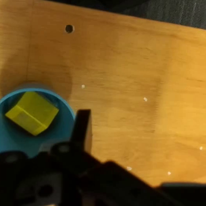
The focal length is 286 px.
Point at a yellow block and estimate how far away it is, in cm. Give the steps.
Location: (33, 112)
Edges: (17, 101), (50, 124)
Apparent size = sqrt((50 - 17)**2 + (124 - 101)**2) = 40 px
Real size ~ 4.2 cm
Distance = focal length * real size / apparent size = 286 * 4.2 / 40 = 30.0 cm
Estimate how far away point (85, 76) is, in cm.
34.3
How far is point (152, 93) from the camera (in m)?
0.37
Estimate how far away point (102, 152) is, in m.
0.37
